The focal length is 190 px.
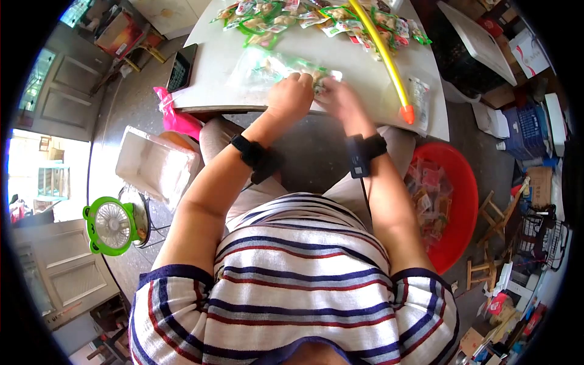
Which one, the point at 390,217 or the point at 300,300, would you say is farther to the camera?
the point at 390,217

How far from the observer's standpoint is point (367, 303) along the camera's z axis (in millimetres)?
150

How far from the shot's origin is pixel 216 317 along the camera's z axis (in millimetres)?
125

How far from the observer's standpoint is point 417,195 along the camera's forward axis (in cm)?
77.8

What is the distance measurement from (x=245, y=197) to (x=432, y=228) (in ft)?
3.182

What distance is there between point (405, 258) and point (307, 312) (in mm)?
150

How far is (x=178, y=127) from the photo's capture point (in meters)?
0.419

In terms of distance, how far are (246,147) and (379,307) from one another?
0.909 ft

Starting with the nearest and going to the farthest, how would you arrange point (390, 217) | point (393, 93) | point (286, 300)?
point (286, 300)
point (390, 217)
point (393, 93)

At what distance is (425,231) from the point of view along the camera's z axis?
2.592ft

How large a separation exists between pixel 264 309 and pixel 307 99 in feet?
1.008

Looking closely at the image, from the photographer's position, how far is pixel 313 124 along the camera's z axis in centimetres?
83.0

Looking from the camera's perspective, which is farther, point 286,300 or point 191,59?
point 191,59

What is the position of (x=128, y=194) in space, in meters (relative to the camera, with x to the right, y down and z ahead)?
(-0.749, 0.054, 0.599)

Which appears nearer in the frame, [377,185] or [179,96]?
[377,185]

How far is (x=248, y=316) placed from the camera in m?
0.137

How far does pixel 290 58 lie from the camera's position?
1.150 feet

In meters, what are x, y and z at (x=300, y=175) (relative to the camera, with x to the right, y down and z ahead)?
(0.032, -0.032, 0.850)

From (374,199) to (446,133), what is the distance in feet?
1.042

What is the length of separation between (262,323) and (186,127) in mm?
490

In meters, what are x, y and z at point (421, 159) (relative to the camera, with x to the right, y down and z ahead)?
(0.631, -0.114, 0.756)

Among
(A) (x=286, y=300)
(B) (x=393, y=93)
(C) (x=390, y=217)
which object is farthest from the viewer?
(B) (x=393, y=93)

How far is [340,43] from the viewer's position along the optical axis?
379 millimetres
